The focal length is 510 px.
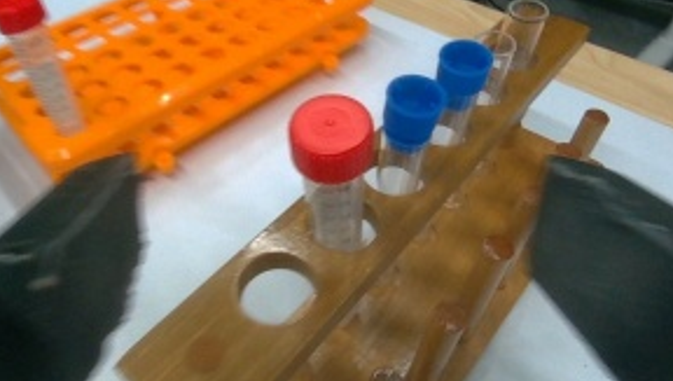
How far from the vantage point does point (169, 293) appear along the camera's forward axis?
0.237 m

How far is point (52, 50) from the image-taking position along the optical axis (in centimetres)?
20.6

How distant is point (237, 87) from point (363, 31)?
108 mm

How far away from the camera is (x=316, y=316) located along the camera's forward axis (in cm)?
14.0

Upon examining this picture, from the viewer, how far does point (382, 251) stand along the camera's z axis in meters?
0.155

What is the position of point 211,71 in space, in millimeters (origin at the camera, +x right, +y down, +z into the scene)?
(-71, -67, 278)

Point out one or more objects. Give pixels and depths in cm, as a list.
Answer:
- red-capped tube [330,162]: 11.9 cm

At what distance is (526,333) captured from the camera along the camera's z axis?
233 millimetres

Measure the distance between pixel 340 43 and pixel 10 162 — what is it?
0.743 ft

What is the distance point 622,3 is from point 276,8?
1.765 meters

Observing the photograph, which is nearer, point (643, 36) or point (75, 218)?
point (75, 218)

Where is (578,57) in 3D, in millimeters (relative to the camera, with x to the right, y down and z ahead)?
(189, -105, 413)

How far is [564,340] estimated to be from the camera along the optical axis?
231 millimetres

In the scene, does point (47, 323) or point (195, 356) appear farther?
point (195, 356)

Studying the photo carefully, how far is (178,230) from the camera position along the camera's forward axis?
0.860 ft

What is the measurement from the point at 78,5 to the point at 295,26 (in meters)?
0.239

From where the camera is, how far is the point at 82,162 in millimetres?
239
